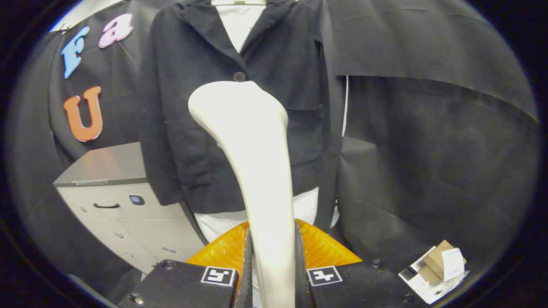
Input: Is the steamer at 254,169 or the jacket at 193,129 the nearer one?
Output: The steamer, by the look of it.
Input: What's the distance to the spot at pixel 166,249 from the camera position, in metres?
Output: Estimated at 0.43 metres.
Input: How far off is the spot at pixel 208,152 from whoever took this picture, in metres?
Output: It's about 0.33 metres away.
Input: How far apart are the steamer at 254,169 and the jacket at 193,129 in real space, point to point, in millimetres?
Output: About 245 millimetres, straight-line.
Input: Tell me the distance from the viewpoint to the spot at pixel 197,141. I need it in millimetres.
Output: Somewhere near 321 millimetres.
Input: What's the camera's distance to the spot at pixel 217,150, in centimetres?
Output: Somewhere near 34 centimetres.
